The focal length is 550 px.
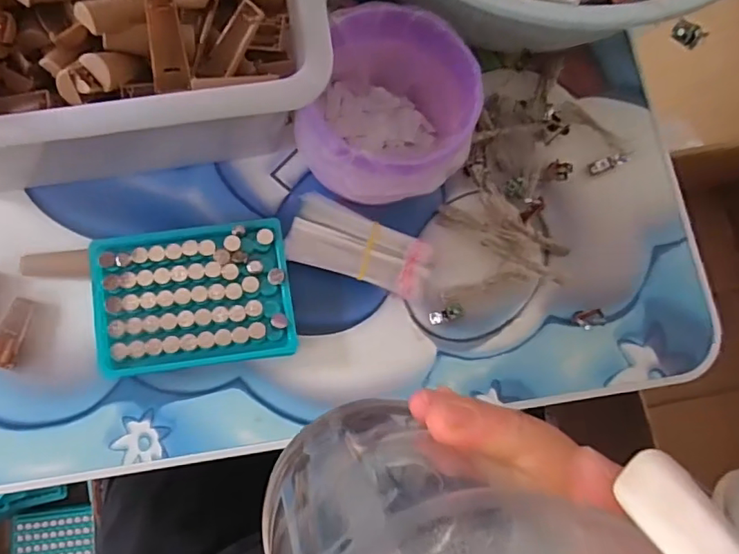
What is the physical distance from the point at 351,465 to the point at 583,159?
0.340m

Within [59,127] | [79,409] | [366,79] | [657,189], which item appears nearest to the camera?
[59,127]

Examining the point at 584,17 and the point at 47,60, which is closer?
the point at 47,60

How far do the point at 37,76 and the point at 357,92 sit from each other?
21.2cm

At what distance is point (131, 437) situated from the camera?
34.5cm

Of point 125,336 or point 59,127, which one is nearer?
point 59,127

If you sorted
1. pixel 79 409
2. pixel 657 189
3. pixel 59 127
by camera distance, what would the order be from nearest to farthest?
pixel 59 127 < pixel 79 409 < pixel 657 189

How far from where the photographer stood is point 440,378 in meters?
0.391

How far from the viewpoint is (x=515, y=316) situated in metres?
0.410

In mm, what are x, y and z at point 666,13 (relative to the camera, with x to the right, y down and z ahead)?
(168, -151, 351)

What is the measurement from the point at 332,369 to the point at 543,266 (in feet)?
0.535

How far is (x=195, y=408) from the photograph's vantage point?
356 mm

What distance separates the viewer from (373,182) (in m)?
0.336

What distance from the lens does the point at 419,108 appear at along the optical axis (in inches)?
16.24

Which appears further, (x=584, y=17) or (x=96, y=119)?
(x=584, y=17)

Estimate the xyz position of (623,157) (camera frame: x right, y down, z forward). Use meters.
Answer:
(0.186, -0.088, 0.444)

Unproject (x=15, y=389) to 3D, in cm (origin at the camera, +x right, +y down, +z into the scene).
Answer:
(-23.7, 7.6, 33.4)

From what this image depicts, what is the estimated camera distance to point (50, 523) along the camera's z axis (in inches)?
28.40

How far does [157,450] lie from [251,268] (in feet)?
0.454

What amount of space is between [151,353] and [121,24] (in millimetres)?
195

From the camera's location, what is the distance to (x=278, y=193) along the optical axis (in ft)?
1.328

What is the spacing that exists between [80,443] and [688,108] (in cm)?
101.0

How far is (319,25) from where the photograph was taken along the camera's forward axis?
31.3 centimetres
